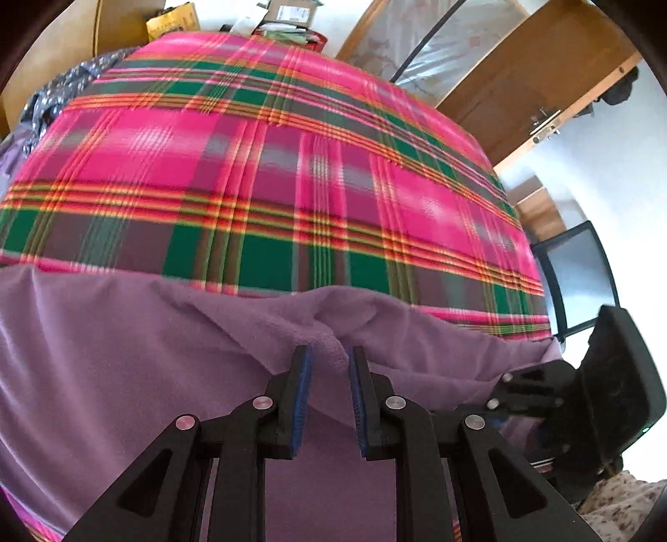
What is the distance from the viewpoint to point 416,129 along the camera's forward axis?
351 mm

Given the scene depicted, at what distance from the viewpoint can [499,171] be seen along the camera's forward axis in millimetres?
782

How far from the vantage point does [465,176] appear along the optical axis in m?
0.362

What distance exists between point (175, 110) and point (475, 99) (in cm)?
164.3

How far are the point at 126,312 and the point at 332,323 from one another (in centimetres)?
11.5

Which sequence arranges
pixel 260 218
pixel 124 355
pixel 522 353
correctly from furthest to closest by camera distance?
pixel 522 353, pixel 260 218, pixel 124 355

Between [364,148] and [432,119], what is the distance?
0.301 meters

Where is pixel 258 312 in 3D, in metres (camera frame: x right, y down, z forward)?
(-0.038, 0.013, 0.126)

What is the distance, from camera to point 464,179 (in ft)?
1.166

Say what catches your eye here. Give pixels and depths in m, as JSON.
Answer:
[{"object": "cloth", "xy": [125, 367], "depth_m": 0.091}, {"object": "bed", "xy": [259, 167], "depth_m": 0.187}]

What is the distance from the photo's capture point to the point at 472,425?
0.064m

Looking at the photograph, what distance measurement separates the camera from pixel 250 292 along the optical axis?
151 mm

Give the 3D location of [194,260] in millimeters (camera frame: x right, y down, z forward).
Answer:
(-85, -16, 142)

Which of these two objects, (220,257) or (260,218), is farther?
(260,218)

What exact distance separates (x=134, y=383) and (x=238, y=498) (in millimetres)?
92

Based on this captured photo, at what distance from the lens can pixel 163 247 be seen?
5.31 inches

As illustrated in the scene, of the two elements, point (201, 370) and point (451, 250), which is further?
point (451, 250)

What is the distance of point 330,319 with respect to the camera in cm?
14.8
